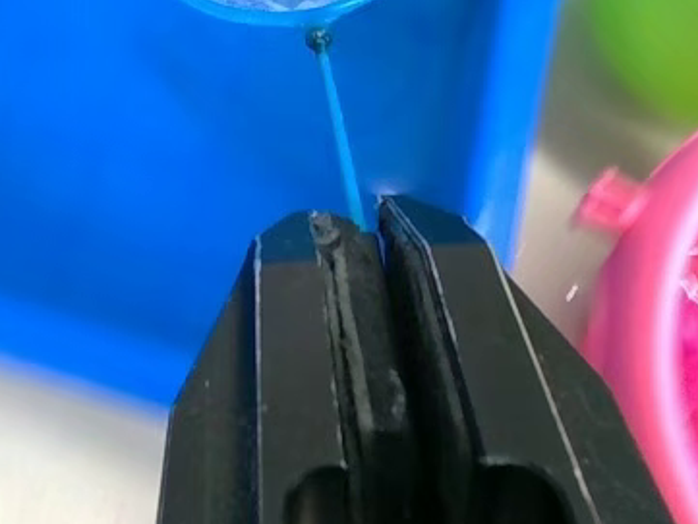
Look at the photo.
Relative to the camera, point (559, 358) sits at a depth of 0.066 meters.
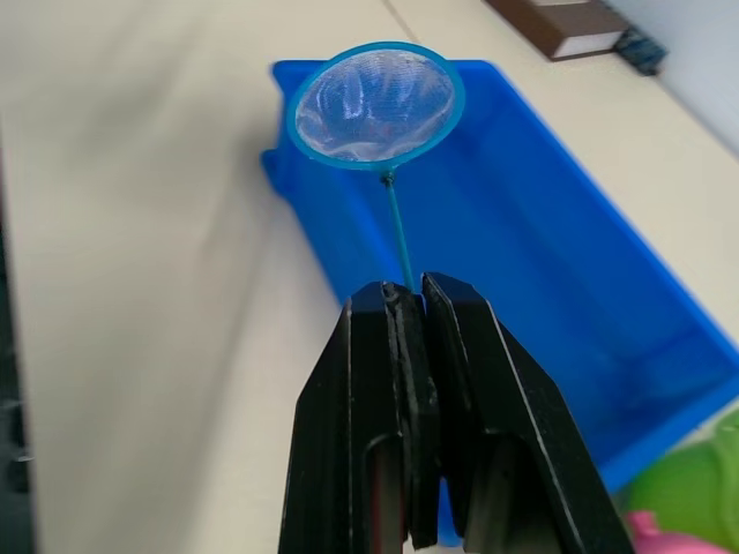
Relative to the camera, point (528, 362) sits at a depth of 0.065 meters.
